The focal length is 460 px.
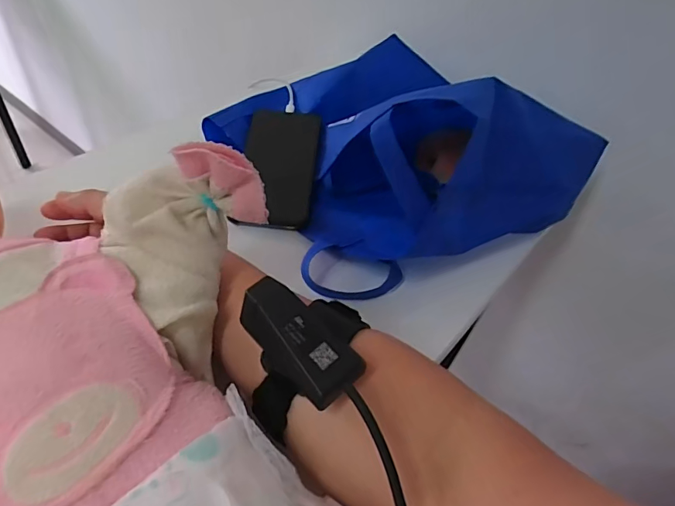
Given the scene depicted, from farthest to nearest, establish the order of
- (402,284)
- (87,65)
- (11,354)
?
(87,65) → (402,284) → (11,354)

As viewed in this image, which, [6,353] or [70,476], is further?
[6,353]

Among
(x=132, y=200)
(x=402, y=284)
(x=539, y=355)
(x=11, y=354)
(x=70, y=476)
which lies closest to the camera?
(x=70, y=476)

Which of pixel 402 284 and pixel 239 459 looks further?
pixel 402 284

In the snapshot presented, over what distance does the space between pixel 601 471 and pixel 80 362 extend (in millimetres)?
863

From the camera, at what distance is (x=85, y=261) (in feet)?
0.855

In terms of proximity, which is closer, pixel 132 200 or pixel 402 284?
pixel 132 200

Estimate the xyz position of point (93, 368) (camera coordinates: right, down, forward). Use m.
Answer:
(-0.118, 0.056, 0.215)

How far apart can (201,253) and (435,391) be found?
0.153m

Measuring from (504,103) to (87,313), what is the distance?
333mm

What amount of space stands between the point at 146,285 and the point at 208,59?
0.888m

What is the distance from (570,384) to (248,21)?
90.4cm

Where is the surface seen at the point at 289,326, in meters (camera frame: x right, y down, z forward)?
(-0.025, 0.037, 0.231)

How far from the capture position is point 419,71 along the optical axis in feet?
1.722

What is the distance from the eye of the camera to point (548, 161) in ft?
1.330

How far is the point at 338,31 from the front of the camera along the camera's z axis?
33.33 inches

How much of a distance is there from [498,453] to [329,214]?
0.258m

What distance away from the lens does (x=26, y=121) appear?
68.28 inches

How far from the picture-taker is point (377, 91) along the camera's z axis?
0.522 metres

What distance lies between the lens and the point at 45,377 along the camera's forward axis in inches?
8.12

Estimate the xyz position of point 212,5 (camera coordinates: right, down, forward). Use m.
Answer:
(-0.260, -0.512, 0.932)

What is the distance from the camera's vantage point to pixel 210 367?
0.903 feet

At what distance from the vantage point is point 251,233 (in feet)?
1.379
